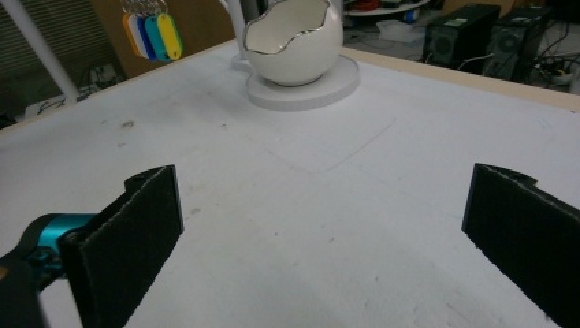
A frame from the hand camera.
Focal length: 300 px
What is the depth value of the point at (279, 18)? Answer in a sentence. That's 16.9 in.
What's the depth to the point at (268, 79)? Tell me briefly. Looks like 17.4 in.
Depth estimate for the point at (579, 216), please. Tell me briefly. Approximately 2.4 in.
